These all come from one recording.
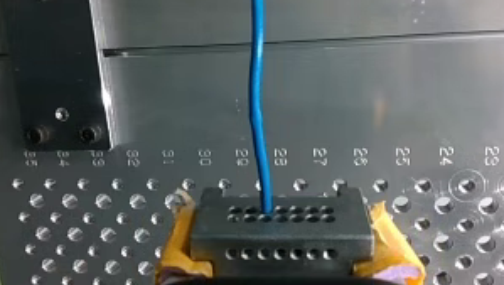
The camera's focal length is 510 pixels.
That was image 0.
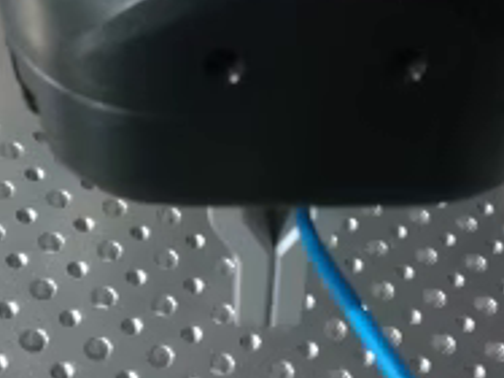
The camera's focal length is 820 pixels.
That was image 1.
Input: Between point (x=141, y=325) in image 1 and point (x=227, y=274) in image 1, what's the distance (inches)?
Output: 1.5 in
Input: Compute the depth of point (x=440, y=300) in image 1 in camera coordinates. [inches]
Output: About 12.0 in from the camera.
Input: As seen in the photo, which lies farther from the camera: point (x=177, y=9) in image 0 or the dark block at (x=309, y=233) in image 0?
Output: That's point (x=177, y=9) in image 0.
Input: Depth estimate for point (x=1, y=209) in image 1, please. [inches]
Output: I'd say 11.0 in.
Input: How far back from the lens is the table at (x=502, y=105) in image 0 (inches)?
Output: The table at (x=502, y=105) in image 0 sits about 9.0 in away.
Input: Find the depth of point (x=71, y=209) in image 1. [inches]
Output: Roughly 11.3 in from the viewpoint.
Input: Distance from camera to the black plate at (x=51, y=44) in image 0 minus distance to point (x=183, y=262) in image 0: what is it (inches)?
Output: About 5.9 in further away.
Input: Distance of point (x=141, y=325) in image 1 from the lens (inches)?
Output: That's 10.3 in.
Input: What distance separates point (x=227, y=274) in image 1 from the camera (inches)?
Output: Depth: 11.3 in.
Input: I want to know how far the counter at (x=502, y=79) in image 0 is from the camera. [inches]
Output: About 8.9 in from the camera.
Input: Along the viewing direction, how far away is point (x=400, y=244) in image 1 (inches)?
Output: Maybe 12.4 in.
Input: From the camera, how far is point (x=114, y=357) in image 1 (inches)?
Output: That's 9.9 in.
